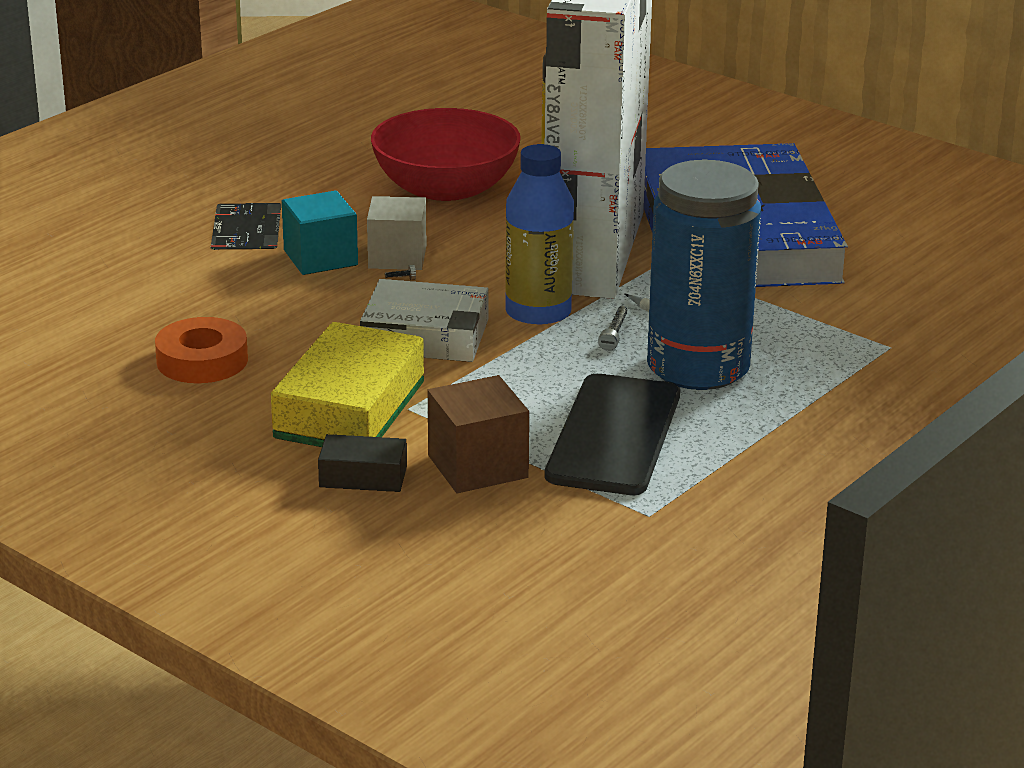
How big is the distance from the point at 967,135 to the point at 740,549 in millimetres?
694

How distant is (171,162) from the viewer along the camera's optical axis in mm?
1971

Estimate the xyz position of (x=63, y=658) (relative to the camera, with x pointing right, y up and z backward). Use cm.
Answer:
(-56.7, -34.7, -283.9)

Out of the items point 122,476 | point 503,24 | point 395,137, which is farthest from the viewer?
point 503,24

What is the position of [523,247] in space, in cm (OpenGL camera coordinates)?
(0.9, 10.3, -168.7)

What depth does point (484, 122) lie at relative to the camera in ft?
6.412

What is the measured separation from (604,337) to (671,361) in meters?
0.074

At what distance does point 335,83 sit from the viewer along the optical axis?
83.91 inches

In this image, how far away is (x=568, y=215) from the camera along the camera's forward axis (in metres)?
1.683

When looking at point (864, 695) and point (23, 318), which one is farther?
point (23, 318)

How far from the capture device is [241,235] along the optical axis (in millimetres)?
1844

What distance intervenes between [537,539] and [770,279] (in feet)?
1.336

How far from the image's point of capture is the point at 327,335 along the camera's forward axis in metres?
1.620

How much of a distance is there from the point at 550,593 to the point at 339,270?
1.550 feet

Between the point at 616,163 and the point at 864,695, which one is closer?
the point at 864,695

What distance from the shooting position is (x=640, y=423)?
61.90 inches

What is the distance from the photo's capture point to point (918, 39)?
2.000 m

